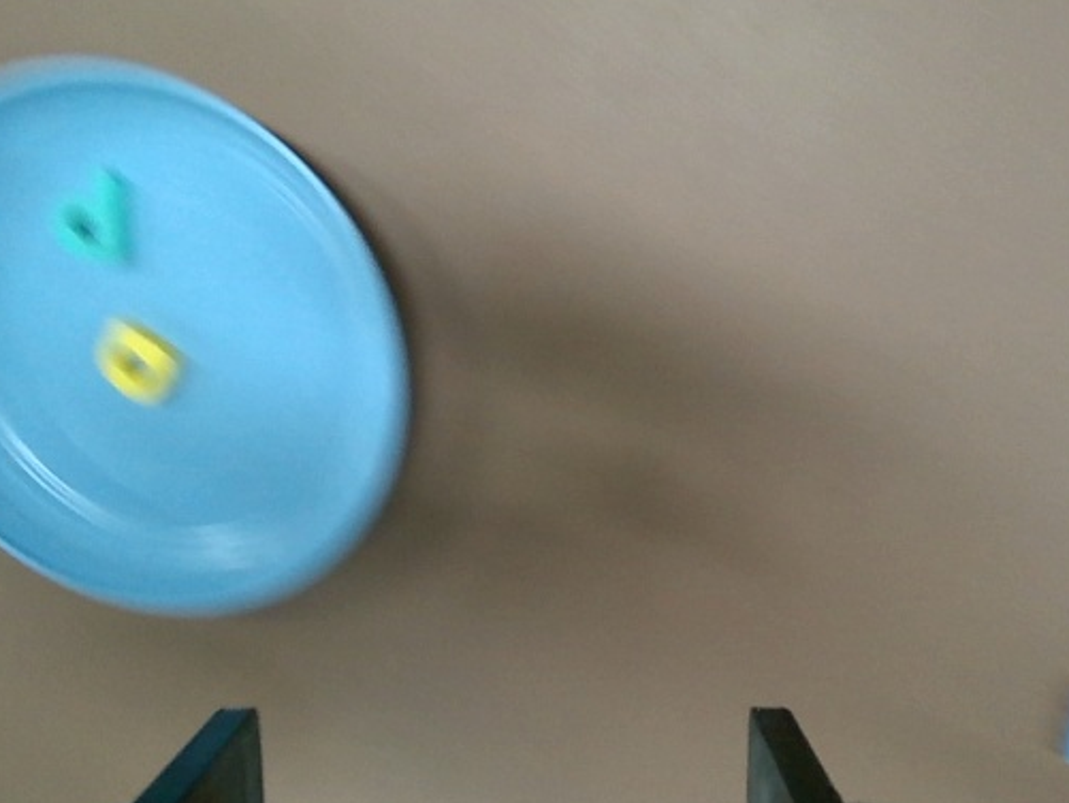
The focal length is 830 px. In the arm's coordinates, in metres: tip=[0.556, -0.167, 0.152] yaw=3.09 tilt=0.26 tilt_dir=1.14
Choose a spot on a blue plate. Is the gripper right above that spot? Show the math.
Blue plate: pixel (274, 511)
Spot straight below the gripper: (571, 440)
Gap right in the image ≈ -0.117 m
Gap up in the image ≈ -0.027 m
Image right, in the arm's axes = (cos(yaw), sin(yaw)) = (cos(3.09), sin(3.09)) = (-0.999, 0.052)
Image up, in the arm's axes = (-sin(yaw), cos(yaw)) = (-0.052, -0.999)
Move = gap right × image right + gap up × image up = -0.117 × (-0.999, 0.052) + (-0.027) × (-0.052, -0.999) = (0.118, 0.021) m
Goal = tip + move = (0.556, -0.167) + (0.118, 0.021) = (0.674, -0.146) m
Length of the move = √(0.118² + 0.021²) = 0.120 m
Lined up (within 0.02 m)? 0.120 ≥ 0.02, so no
